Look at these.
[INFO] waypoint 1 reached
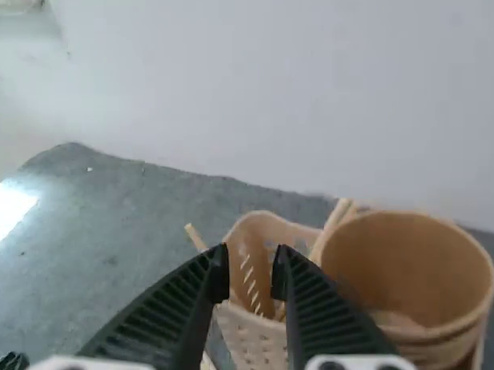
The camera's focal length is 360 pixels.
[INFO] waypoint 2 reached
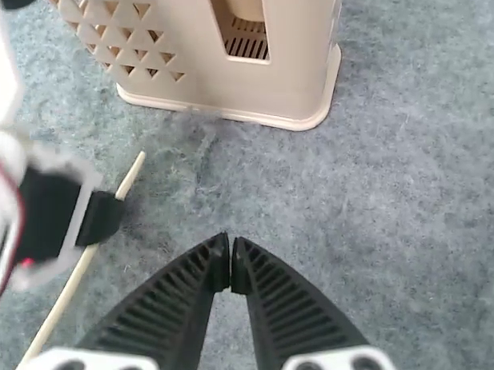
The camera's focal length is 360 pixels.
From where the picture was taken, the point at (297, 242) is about one hundred eighty-seven millimetres away.
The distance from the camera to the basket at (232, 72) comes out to one hundred eighty millimetres.
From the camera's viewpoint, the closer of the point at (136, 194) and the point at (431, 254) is the point at (431, 254).
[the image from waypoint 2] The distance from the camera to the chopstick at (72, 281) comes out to one hundred ninety-nine millimetres.
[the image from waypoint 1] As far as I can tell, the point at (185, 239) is four hundred seventy-six millimetres from the camera.
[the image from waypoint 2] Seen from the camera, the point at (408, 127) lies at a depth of two hundred millimetres.
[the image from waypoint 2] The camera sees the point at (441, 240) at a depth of one hundred seventy-six millimetres.
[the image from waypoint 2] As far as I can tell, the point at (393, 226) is one hundred eighty-two millimetres from the camera.
